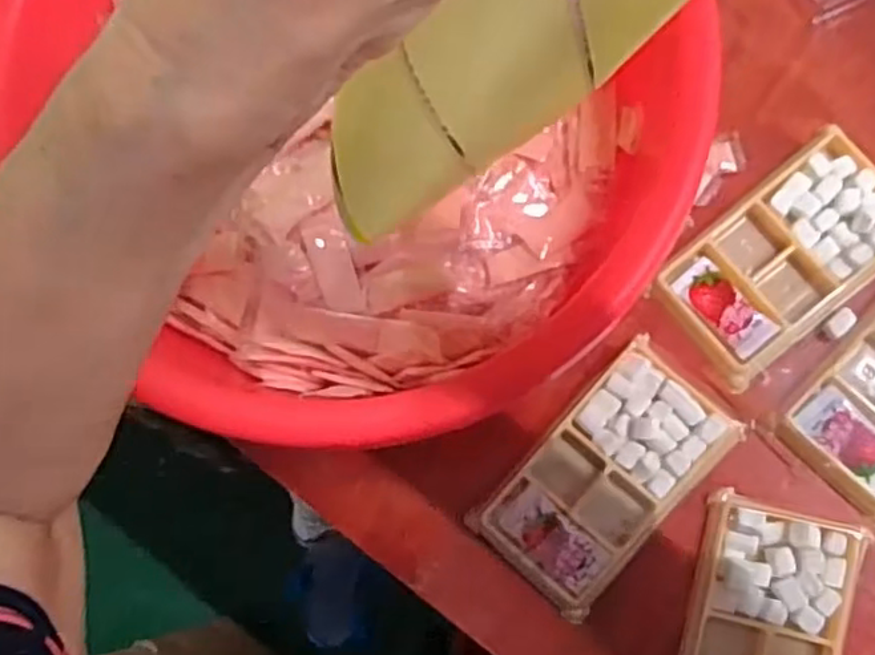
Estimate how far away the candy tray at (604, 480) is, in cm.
42.1
